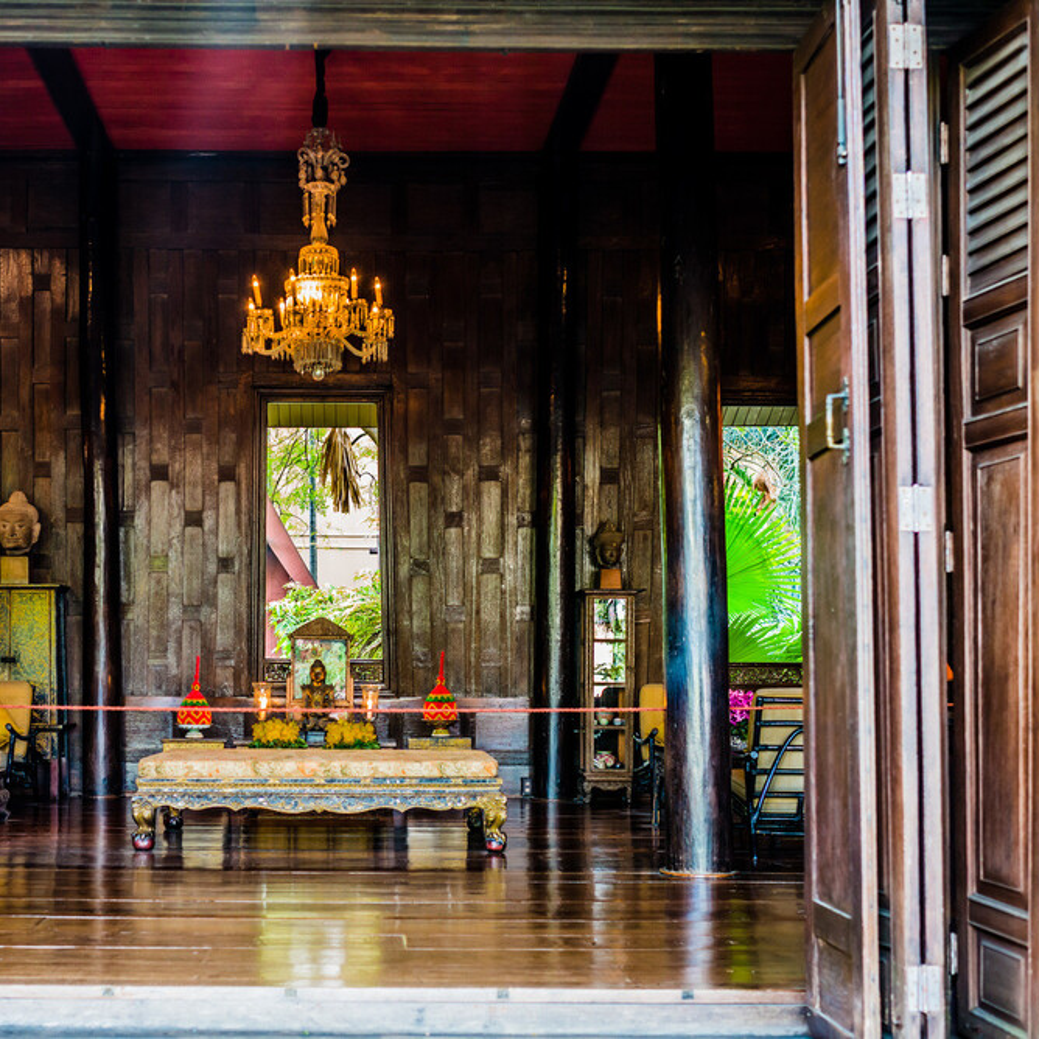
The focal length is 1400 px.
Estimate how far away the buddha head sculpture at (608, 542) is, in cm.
1025.8
